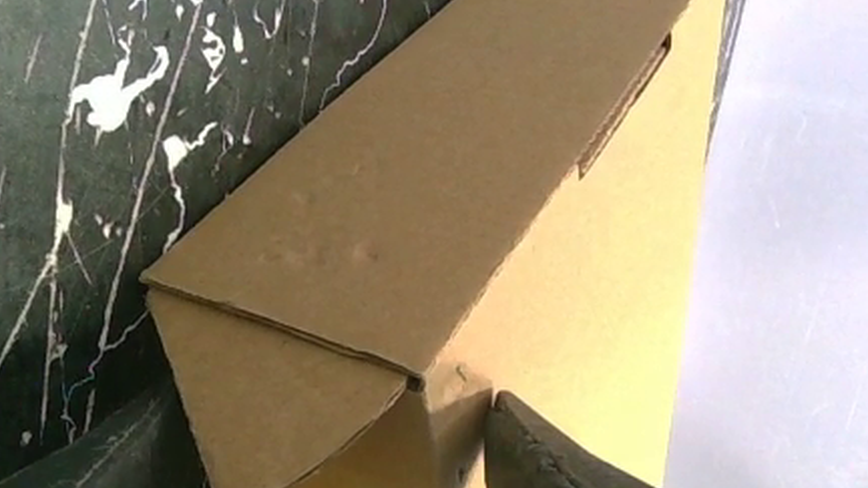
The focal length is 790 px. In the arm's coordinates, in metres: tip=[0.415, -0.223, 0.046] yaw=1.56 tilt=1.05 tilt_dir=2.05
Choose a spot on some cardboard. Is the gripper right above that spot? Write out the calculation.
Cardboard: pixel (473, 229)
Spot straight below the gripper: (199, 357)
Offset right in the picture ≈ 0.016 m
Offset up in the picture ≈ 0.035 m
Picture right, in the arm's axes = (cos(yaw), sin(yaw)) = (cos(1.56), sin(1.56)) = (0.011, 1.000)
Picture up, in the arm's axes = (-sin(yaw), cos(yaw)) = (-1.000, 0.011)
Move = offset right × picture right + offset up × picture up = 0.016 × (0.011, 1.000) + 0.035 × (-1.000, 0.011) = (-0.035, 0.016) m
New position = tip + move = (0.415, -0.223) + (-0.035, 0.016) = (0.380, -0.207) m
Length of the move = √((-0.035)² + 0.016²) = 0.038 m
Lined up (within 0.02 m)? 0.038 ≥ 0.02, so no
